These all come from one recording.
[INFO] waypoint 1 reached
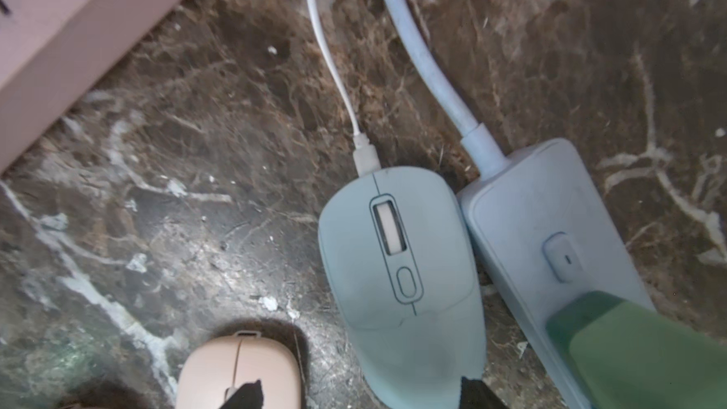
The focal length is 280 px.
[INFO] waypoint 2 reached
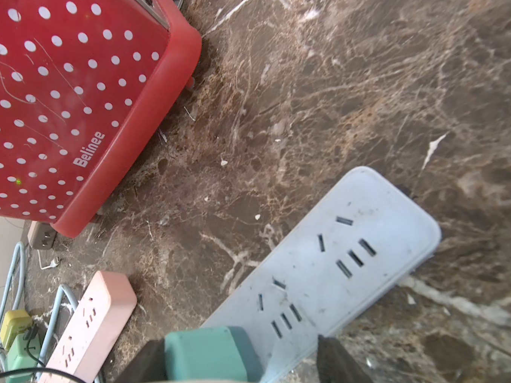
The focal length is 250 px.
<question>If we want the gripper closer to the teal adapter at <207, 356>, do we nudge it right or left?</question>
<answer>Left.</answer>
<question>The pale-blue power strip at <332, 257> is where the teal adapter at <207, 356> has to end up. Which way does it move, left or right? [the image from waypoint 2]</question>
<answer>Right.</answer>
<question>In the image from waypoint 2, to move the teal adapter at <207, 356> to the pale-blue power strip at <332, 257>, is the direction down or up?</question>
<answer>Up.</answer>
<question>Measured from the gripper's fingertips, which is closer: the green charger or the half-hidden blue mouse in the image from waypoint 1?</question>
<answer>The half-hidden blue mouse.</answer>
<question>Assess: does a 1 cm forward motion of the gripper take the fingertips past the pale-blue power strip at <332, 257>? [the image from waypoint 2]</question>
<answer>No.</answer>
